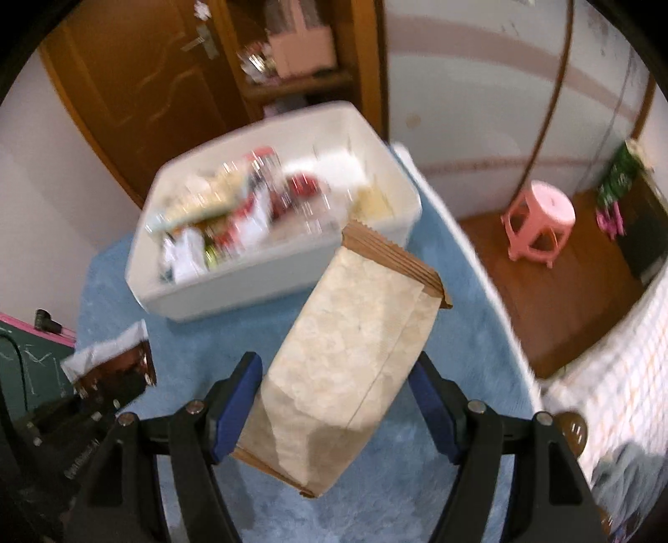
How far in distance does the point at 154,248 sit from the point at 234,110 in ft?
3.652

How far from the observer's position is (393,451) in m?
0.203

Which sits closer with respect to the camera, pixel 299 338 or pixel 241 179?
pixel 299 338

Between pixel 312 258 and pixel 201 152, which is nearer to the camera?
pixel 312 258

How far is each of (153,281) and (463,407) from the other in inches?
12.91

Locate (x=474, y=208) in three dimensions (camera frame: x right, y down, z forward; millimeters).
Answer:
(680, -385, 1067)

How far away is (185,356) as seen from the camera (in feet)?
0.899

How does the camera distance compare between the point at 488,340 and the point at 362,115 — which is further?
the point at 362,115

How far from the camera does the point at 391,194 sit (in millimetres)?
274

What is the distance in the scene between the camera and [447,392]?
0.082 metres

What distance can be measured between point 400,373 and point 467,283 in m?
0.212

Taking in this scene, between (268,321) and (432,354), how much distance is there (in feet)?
0.596

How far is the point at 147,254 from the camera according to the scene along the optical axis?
0.255 meters

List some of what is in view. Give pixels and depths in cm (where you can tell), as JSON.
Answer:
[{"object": "brown-and-white snack packet", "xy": [112, 359]}, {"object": "tan paper pouch", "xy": [355, 355], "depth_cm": 10.2}, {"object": "white bin", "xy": [233, 292], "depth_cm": 26.8}, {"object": "pink stool", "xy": [539, 226], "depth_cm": 79.7}]

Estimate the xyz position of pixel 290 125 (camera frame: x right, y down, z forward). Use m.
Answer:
(-0.069, -0.255, 0.337)

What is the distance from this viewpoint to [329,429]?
0.311 ft

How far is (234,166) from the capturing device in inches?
14.55

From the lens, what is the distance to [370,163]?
1.034ft
